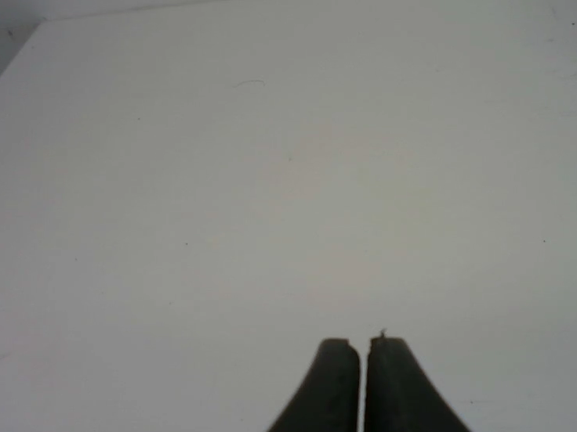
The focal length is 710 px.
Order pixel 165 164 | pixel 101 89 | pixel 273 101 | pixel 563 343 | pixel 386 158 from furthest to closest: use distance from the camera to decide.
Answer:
1. pixel 101 89
2. pixel 273 101
3. pixel 165 164
4. pixel 386 158
5. pixel 563 343

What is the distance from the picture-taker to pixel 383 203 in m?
0.352

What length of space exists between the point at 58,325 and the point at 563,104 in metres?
0.285

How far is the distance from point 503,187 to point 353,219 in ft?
0.249

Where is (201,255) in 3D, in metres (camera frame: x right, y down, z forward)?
(-0.042, 0.019, 0.349)

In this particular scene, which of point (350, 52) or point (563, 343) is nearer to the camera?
point (563, 343)

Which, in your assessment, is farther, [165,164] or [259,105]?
[259,105]

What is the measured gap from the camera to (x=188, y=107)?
0.456m

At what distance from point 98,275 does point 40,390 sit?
6.5 centimetres

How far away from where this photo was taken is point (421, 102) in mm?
411

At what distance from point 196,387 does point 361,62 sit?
25.4cm

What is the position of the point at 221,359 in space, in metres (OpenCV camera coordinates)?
(-0.028, 0.060, 0.299)

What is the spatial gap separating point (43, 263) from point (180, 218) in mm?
71

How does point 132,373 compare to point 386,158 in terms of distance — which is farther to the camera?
point 386,158

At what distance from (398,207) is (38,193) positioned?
0.678ft

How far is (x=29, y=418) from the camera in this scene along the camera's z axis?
297 millimetres

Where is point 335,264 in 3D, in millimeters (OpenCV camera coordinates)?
(22, 23, 326)

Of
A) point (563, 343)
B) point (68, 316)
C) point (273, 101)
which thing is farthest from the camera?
point (273, 101)

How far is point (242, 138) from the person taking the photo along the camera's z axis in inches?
16.47

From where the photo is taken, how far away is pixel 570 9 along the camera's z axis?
46.1cm

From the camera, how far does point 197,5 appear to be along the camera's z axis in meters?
0.574

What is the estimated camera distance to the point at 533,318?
0.923 ft

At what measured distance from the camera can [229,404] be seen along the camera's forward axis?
0.923 ft
